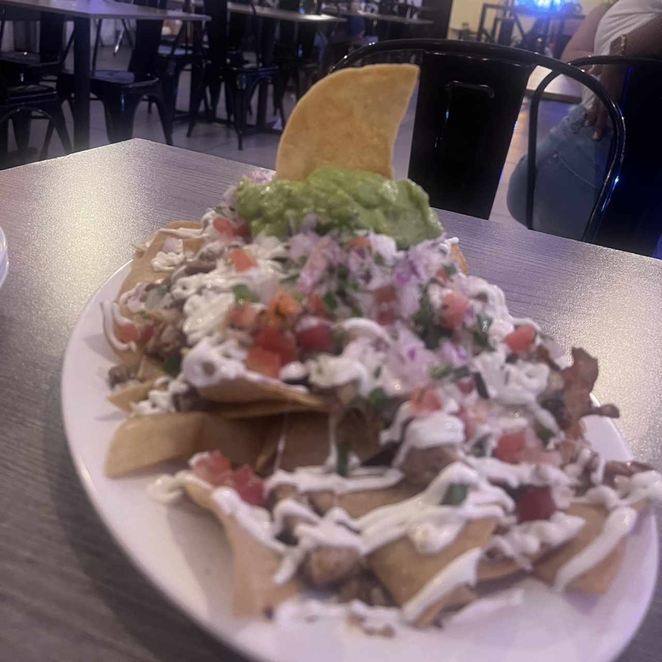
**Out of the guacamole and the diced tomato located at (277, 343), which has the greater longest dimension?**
guacamole

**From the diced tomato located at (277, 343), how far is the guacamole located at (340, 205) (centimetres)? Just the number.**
9.2

